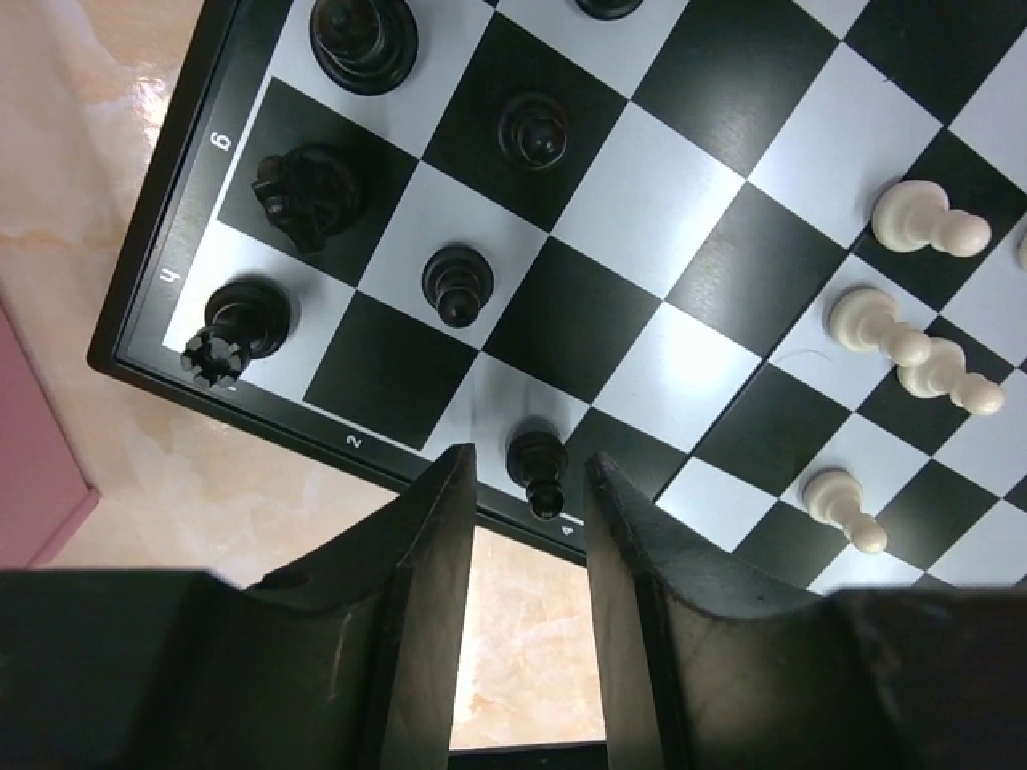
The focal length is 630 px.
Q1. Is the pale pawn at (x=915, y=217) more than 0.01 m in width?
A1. yes

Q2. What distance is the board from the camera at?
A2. 0.143 m

